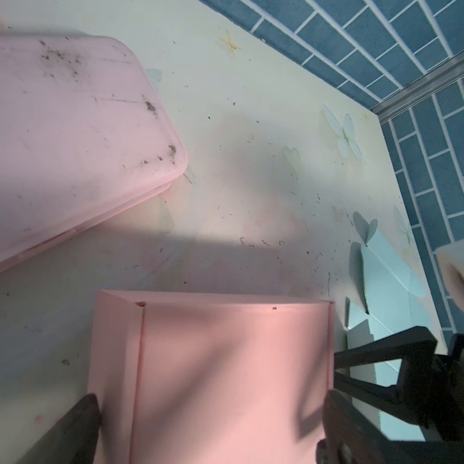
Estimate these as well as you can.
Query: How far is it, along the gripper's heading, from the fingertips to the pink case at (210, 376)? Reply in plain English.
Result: Around 16 millimetres forward.
